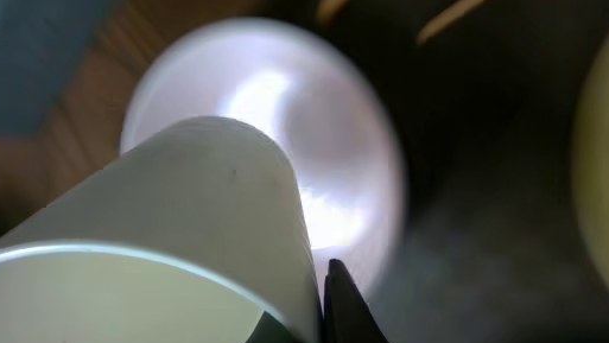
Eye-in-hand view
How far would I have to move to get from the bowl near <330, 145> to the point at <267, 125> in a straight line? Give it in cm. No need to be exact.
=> 3cm
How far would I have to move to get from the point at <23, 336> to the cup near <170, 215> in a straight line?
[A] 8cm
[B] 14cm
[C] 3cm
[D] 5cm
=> D
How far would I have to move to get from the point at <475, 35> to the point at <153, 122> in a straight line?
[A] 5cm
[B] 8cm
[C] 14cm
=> C
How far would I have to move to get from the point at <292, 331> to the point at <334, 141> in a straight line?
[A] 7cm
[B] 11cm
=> B
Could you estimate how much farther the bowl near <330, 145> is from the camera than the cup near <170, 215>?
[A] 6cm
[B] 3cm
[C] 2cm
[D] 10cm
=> D
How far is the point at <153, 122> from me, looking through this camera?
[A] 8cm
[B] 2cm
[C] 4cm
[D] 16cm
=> D
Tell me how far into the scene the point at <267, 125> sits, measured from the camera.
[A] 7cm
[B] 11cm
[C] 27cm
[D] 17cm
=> D
